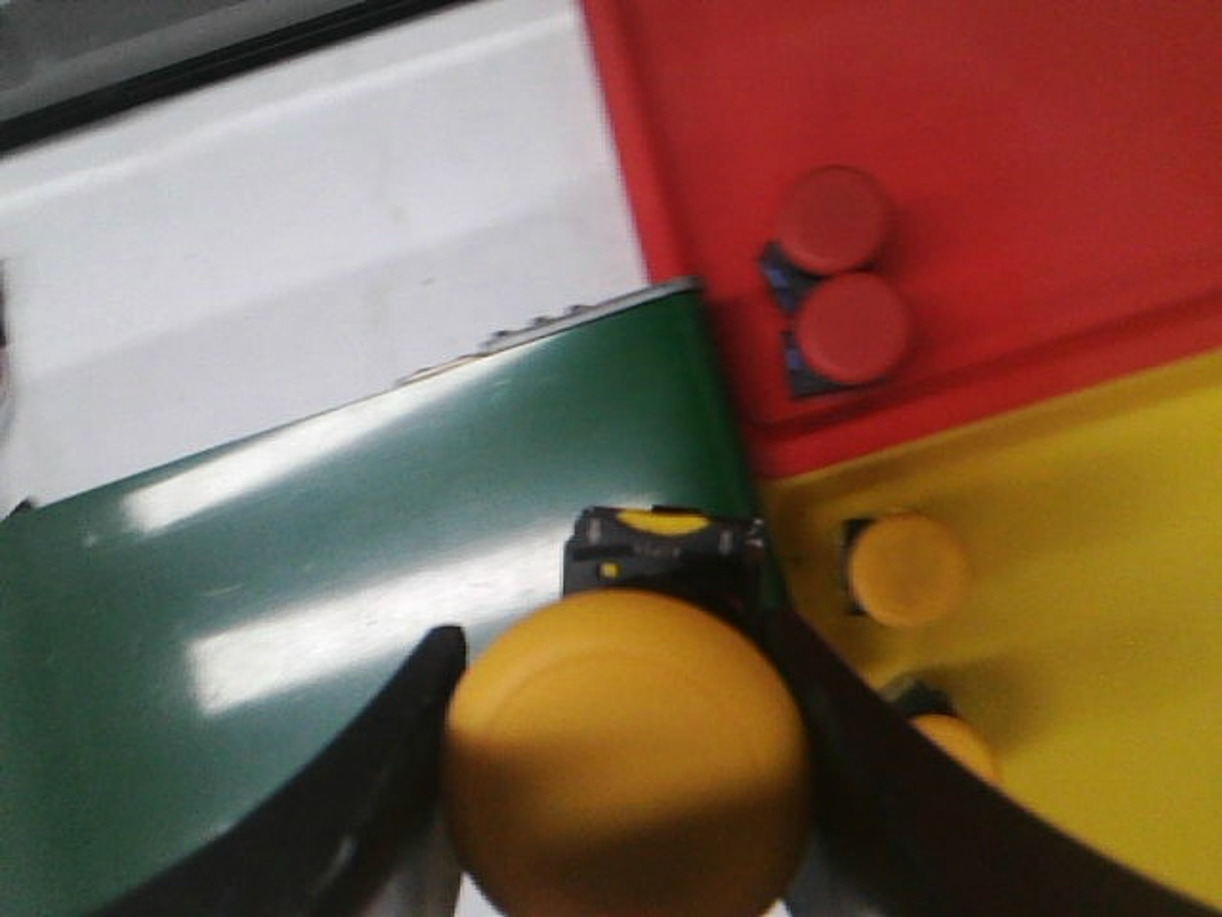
For reaching the red button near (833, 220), does the yellow tray near (1079, 654) go up or down in the picture?
=> up
From the camera's view, to reach the red tray near (1041, 138), which way must the red button travel horizontally?
=> right
one word, left or right: which side of the yellow tray near (1079, 654) is the red button on in the picture?
=> left
If the fingers spread to 2.5 cm, is the red button too wide for them?
=> yes
In the displayed image, does the red tray near (1041, 138) lie down or up relative to the yellow tray near (1079, 654)?
=> up
